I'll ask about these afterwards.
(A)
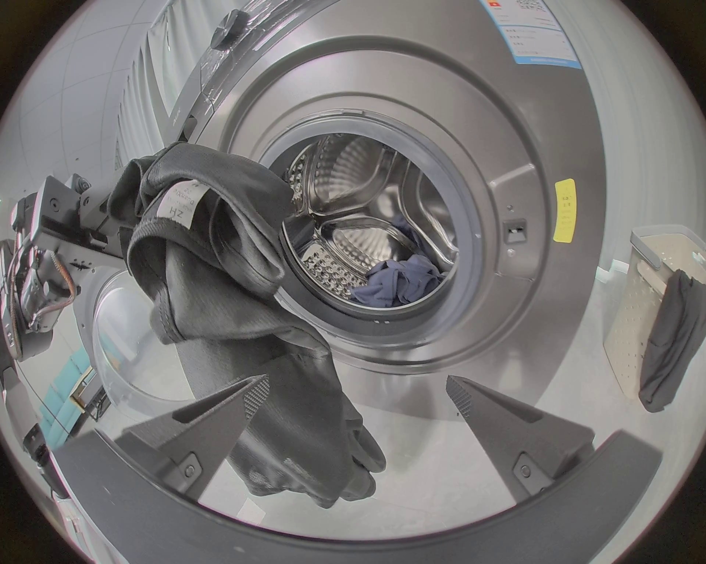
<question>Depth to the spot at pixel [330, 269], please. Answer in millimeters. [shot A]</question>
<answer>559</answer>
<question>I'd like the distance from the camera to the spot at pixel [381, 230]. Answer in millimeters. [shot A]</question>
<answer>508</answer>
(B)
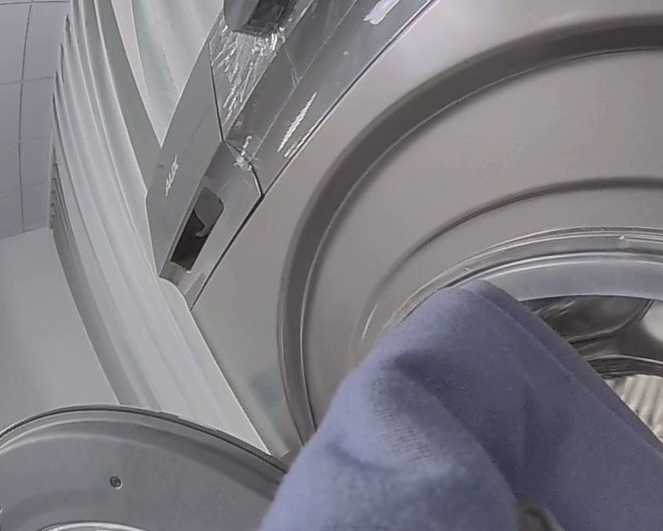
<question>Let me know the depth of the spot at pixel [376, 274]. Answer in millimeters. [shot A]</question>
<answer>431</answer>
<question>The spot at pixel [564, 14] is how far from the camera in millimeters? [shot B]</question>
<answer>105</answer>
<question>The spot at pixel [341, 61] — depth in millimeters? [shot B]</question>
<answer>176</answer>
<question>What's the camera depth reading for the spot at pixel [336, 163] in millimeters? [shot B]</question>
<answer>198</answer>
